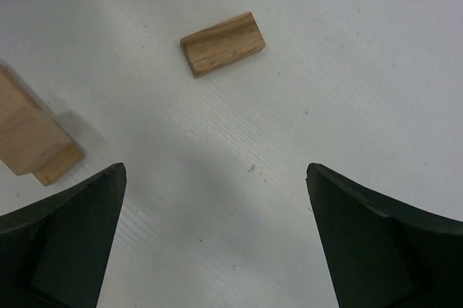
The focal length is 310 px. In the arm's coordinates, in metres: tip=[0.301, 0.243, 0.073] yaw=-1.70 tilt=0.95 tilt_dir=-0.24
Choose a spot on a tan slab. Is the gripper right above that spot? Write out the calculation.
Tan slab: pixel (223, 43)
Where the gripper would land: (202, 157)
Gap right in the picture ≈ 0.014 m
Gap up in the picture ≈ 0.086 m
Picture right, in the arm's axes = (cos(yaw), sin(yaw)) = (cos(-1.70), sin(-1.70)) = (-0.129, -0.992)
Picture up, in the arm's axes = (-sin(yaw), cos(yaw)) = (0.992, -0.129)
Move = gap right · picture right + gap up · picture up = 0.014 · (-0.129, -0.992) + 0.086 · (0.992, -0.129) = (0.084, -0.025) m
New position = tip + move = (0.301, 0.243) + (0.084, -0.025) = (0.385, 0.218) m
Distance to move = √(0.084² + (-0.025)²) = 0.088 m
Lined up (within 0.02 m)? 0.088 ≥ 0.02, so no
